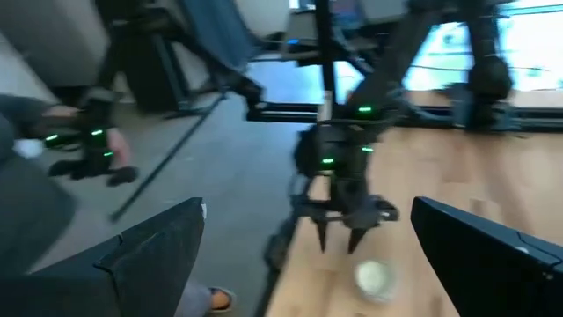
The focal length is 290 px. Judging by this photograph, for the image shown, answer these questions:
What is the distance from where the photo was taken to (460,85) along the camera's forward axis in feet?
2.560

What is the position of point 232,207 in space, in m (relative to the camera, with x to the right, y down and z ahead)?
(-0.339, 0.304, 1.781)

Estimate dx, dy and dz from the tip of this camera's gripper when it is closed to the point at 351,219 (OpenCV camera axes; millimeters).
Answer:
(88, 75, 325)

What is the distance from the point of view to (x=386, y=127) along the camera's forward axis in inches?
17.39

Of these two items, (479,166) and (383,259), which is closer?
(383,259)

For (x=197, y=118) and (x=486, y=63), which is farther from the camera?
(x=197, y=118)

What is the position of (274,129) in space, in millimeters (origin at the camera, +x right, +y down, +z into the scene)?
(-98, -245, 2339)

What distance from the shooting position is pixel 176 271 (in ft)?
0.278

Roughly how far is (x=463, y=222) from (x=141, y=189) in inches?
90.23

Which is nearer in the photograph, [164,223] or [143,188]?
[164,223]

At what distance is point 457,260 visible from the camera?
0.083 metres

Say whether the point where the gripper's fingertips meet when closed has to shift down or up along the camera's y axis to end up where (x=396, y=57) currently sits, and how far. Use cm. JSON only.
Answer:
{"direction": "up", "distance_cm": 17.0}

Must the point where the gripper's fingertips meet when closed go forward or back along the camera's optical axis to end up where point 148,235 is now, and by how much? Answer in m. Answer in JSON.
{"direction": "back", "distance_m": 0.036}

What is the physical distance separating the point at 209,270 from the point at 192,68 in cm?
239.2

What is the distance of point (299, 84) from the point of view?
2.824 m

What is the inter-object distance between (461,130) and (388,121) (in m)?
0.377

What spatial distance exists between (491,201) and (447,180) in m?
0.085

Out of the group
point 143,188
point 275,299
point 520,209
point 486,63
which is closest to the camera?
point 275,299

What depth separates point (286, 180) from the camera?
6.126 feet

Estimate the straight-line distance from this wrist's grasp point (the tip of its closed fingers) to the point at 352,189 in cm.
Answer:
34.9

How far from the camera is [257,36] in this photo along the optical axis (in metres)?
3.758

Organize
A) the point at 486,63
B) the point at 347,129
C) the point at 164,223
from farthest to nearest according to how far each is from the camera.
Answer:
the point at 486,63, the point at 347,129, the point at 164,223

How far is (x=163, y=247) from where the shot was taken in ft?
0.251

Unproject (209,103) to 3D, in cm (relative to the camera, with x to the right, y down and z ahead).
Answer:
(-79.2, -56.9, 291.9)

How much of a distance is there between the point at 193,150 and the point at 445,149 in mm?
2016

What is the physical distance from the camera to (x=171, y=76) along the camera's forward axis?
8.736ft

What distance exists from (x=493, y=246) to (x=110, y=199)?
7.805 feet
